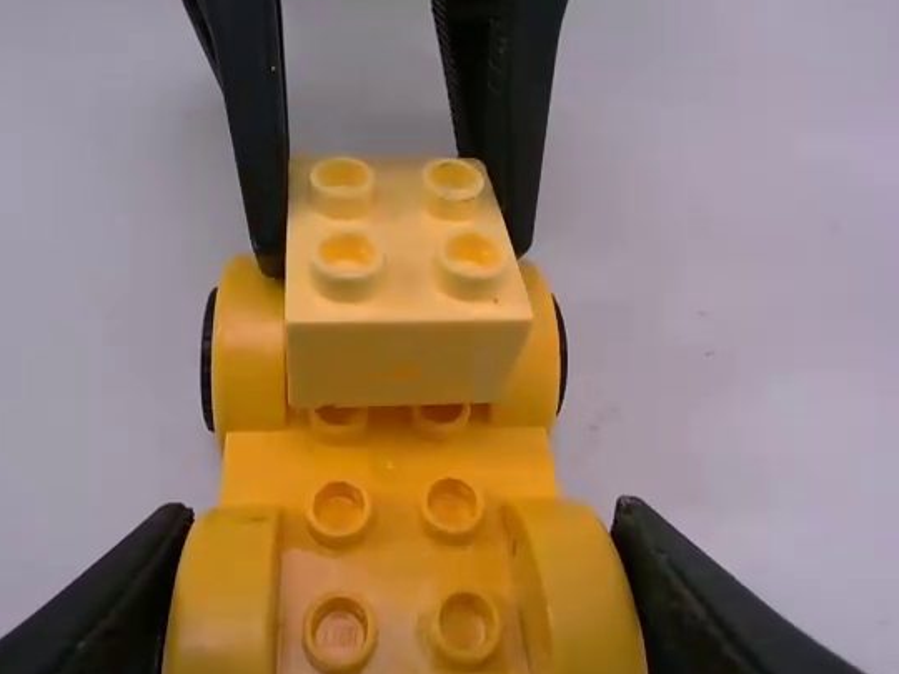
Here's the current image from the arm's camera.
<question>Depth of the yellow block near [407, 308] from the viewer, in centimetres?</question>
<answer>Approximately 8.5 cm.</answer>
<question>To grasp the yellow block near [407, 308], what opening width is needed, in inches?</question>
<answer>About 1.3 in.</answer>
